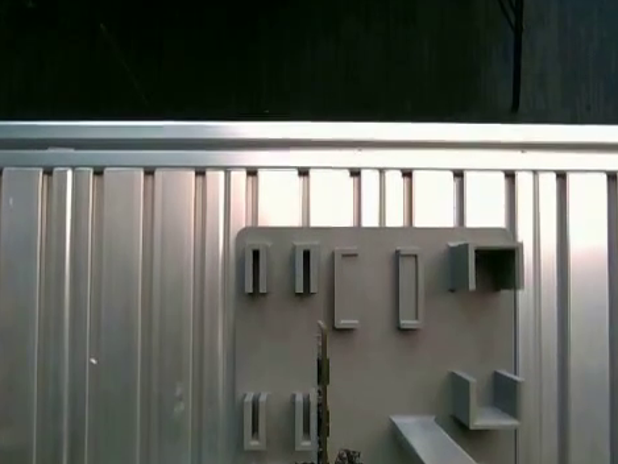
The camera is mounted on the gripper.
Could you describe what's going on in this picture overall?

A flat grey board with several raised holders and slots sits against a shiny, grooved metal surface. A thin upright piece stands near the middle of the board's lower part, and the area at the top of the picture is very dark.

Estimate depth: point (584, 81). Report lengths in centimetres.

131.4 centimeters.

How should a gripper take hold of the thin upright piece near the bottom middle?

Gently, by its two opposite edges.

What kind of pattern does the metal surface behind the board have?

It has straight parallel grooves running up and down the picture.

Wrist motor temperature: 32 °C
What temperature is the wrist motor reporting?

32 °C

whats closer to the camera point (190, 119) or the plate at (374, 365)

The plate at (374, 365).

